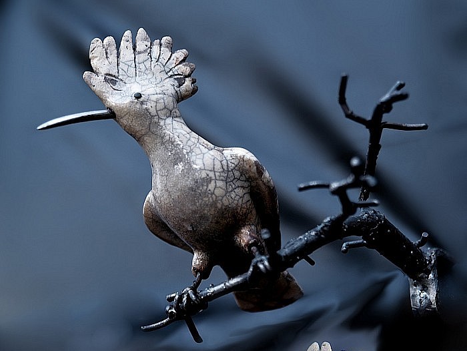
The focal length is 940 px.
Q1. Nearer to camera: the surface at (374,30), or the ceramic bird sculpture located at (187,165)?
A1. The ceramic bird sculpture located at (187,165)

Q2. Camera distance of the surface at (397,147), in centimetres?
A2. Roughly 103.2 centimetres

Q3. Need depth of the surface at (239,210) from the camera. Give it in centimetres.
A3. Roughly 75.2 centimetres

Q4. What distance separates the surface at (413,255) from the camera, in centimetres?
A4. Roughly 81.3 centimetres

